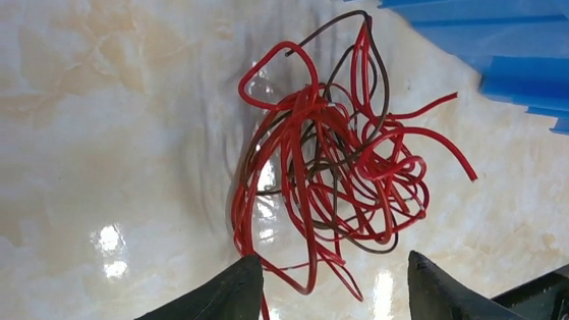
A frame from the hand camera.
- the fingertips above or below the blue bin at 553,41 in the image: below
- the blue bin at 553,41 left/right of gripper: right
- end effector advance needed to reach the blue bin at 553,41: 0.085 metres
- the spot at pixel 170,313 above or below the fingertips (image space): below
